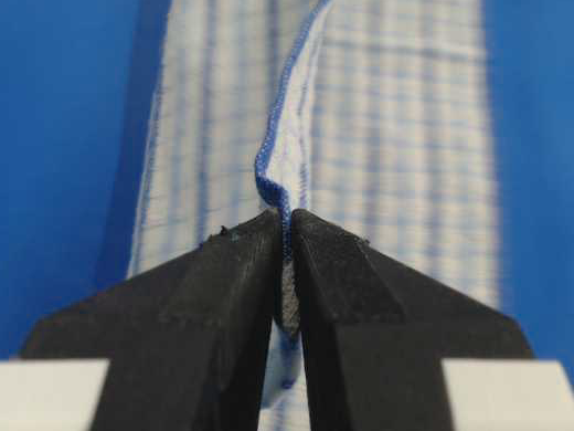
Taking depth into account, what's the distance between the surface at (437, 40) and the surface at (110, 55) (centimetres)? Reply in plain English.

Taking depth into account, the surface at (437, 40) and the surface at (110, 55) are 16 centimetres apart.

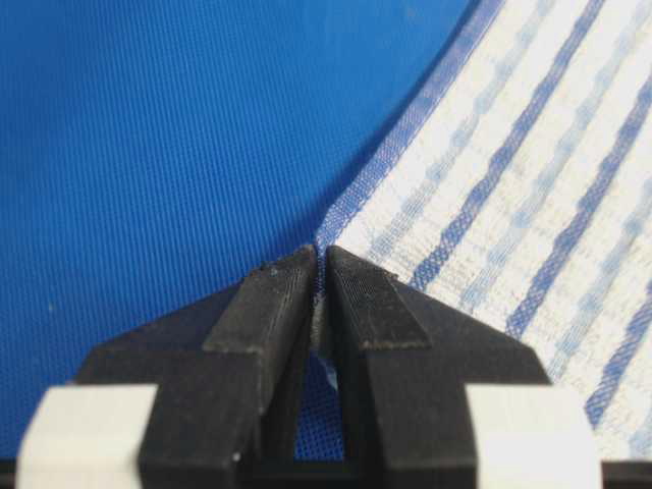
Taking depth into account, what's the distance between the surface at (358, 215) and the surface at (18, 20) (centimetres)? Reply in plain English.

Taking depth into account, the surface at (358, 215) and the surface at (18, 20) are 12 centimetres apart.

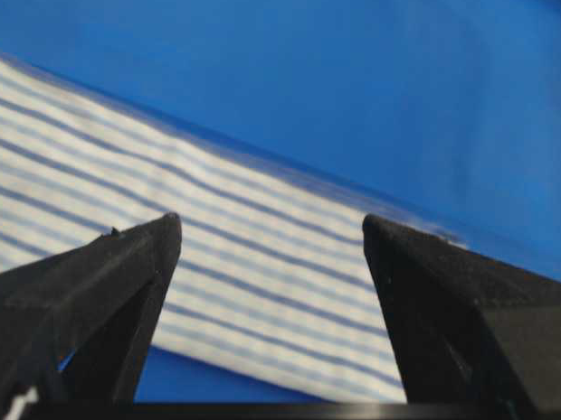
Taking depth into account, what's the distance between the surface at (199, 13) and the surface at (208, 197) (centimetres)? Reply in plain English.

Taking depth into account, the surface at (199, 13) and the surface at (208, 197) are 15 centimetres apart.

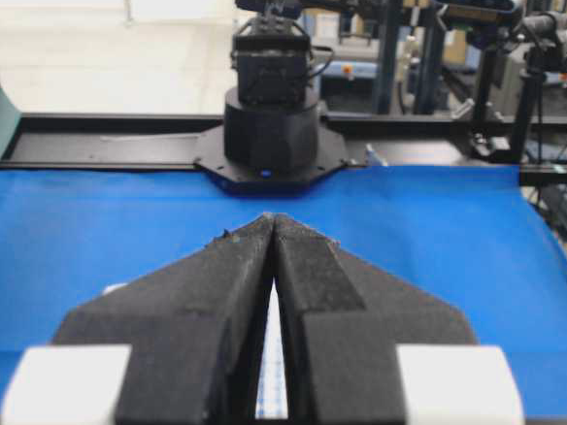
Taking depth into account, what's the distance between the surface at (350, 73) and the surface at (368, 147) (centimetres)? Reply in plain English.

Taking depth into account, the surface at (350, 73) and the surface at (368, 147) are 134 centimetres apart.

